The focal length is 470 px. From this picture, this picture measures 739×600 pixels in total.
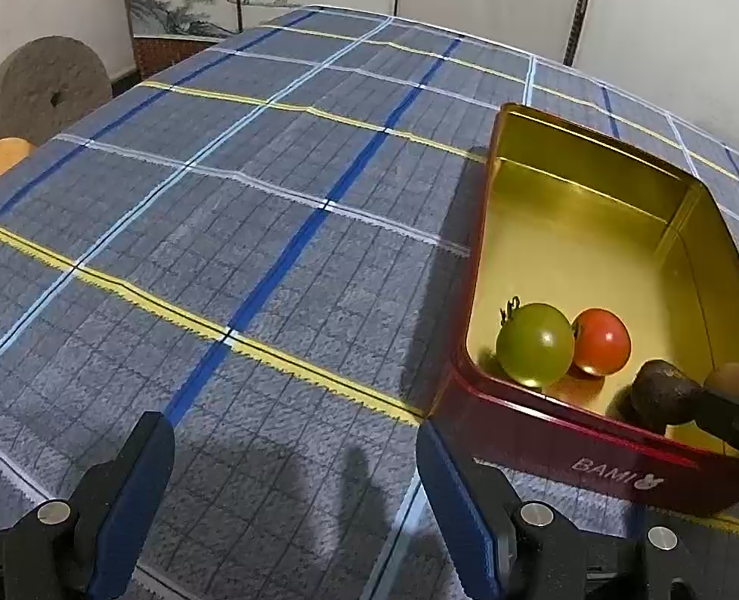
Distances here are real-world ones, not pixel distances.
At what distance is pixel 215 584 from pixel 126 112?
0.368m

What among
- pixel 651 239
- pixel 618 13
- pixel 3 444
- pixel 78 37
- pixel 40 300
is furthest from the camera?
pixel 78 37

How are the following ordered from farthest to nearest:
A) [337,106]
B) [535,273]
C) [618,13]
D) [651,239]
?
[618,13] > [337,106] > [651,239] > [535,273]

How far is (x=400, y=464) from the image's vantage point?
176 mm

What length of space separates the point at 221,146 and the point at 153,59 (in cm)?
151.8

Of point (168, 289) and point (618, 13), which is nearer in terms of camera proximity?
point (168, 289)

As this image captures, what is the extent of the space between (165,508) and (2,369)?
112mm

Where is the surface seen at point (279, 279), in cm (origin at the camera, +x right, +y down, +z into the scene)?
(-4.5, -1.0, 23.1)

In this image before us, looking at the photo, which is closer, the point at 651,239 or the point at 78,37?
the point at 651,239

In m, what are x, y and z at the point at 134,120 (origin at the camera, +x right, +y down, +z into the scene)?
(-0.189, -0.151, 0.328)

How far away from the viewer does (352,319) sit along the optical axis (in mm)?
220

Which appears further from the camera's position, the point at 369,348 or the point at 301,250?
the point at 301,250

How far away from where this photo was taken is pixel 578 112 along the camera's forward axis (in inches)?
17.19

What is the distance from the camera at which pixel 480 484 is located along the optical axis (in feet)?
0.282

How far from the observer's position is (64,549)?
0.057 m

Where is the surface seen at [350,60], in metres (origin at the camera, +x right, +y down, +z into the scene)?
(-0.012, -0.251, 0.443)

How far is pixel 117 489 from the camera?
0.235 ft

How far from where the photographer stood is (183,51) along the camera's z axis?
1355mm

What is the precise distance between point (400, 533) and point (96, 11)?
178.0cm

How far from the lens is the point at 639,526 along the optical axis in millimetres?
164

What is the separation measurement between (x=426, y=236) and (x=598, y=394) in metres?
0.130

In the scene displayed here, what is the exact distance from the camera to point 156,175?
0.280 meters

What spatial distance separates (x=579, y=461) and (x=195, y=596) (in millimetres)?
149
